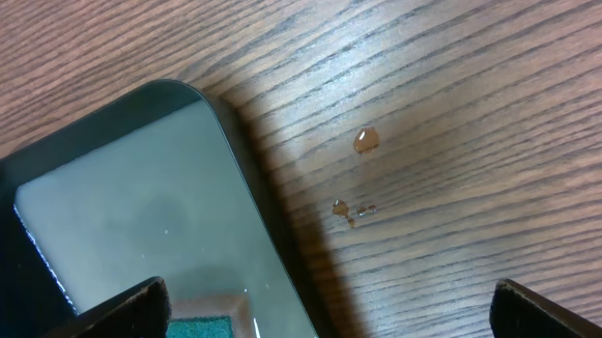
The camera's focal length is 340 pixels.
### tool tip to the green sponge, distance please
0.137 meters

